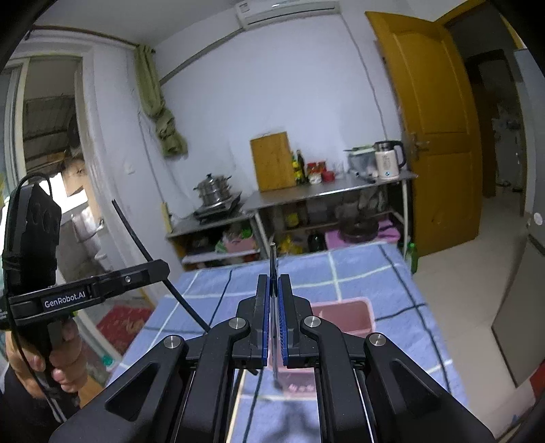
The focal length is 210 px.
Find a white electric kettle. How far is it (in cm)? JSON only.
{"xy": [388, 165], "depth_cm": 109.0}
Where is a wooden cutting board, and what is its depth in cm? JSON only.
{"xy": [271, 153], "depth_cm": 156.1}
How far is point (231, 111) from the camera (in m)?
1.509
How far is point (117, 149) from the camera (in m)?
1.070
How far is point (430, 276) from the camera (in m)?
1.168
